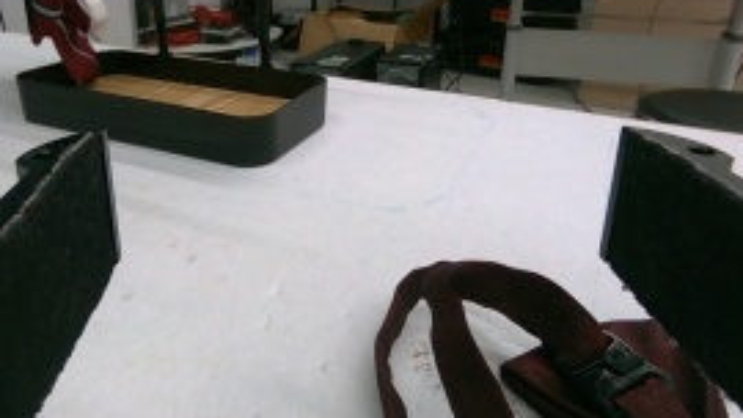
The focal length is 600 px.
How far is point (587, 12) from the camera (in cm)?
242.7
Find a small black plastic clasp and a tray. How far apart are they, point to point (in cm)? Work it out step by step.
Small black plastic clasp: at (620, 372), depth ~ 15.6 cm
Tray: at (196, 89), depth ~ 43.9 cm
Offset in the image plane ~ 18.5 cm
Depth offset = 43.9 - 15.6 = 28.3 cm
Distance = sqrt(offset in the image plane**2 + depth offset**2) = sqrt(18.5**2 + 28.3**2) = 33.8 cm
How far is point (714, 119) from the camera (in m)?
1.079
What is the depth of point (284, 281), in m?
0.230
